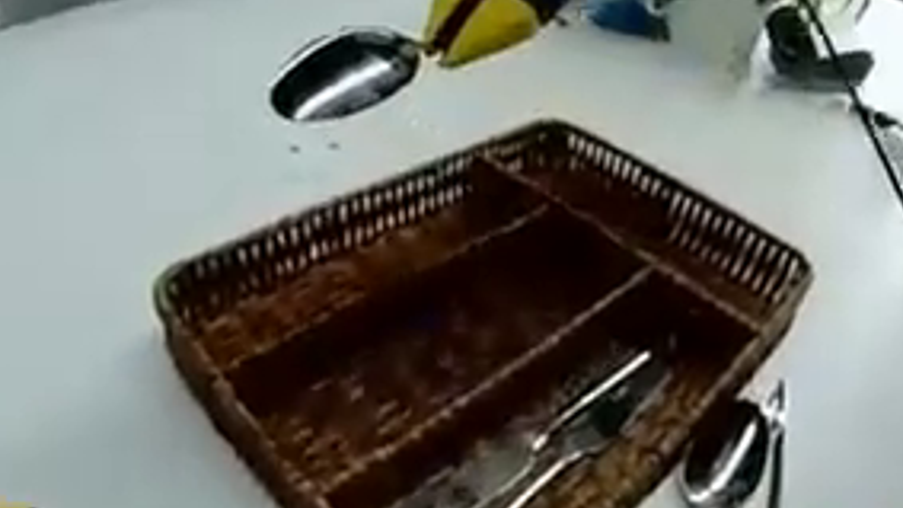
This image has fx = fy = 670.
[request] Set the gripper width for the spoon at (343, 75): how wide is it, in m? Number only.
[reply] 0.036
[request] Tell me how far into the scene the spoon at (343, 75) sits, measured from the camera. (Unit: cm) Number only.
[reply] 27.4
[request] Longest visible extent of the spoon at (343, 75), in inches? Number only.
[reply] 2.7
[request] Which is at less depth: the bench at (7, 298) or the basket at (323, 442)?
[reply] basket
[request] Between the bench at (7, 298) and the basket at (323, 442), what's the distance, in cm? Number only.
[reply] 24.8
